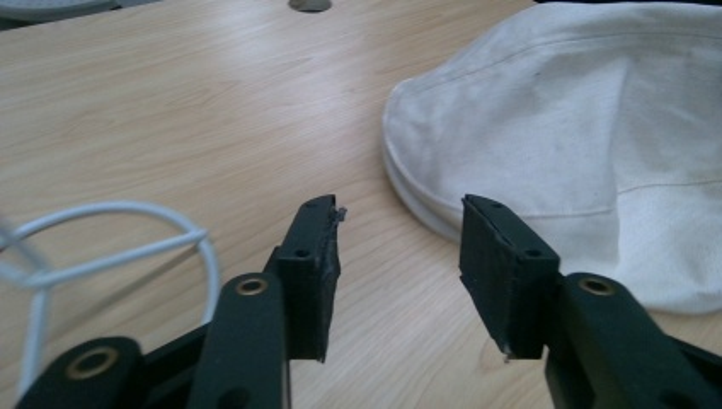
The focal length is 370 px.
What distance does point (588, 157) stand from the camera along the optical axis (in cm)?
19.6

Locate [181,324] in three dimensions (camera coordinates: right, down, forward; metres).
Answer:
(-0.087, 0.058, 0.177)

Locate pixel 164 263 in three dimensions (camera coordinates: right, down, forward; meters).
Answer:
(-0.106, 0.031, 0.197)

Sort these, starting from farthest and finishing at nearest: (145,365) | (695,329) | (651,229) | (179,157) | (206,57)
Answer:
1. (206,57)
2. (179,157)
3. (651,229)
4. (695,329)
5. (145,365)

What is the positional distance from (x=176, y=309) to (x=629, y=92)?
28.1 centimetres

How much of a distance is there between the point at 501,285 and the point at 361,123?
0.724 ft

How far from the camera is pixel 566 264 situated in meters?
0.197

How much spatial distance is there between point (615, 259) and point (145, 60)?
385mm

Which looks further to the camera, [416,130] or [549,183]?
[416,130]

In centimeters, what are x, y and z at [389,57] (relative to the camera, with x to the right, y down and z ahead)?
(2.6, -14.0, 35.0)

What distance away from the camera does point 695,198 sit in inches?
8.74

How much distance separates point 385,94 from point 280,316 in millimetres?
273

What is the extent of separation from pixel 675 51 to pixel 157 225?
31.1 centimetres

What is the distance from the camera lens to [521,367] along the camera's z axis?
0.173m

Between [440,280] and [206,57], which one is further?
[206,57]

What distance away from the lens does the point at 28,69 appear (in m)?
0.305

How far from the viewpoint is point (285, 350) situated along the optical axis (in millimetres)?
59

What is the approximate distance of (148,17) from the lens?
37.4 centimetres

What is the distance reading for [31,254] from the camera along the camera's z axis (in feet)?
0.644

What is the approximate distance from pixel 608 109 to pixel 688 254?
8.9 cm

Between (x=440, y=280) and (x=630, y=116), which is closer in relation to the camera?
(x=440, y=280)

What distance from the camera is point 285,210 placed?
0.225m

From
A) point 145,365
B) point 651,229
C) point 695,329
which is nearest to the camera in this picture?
point 145,365
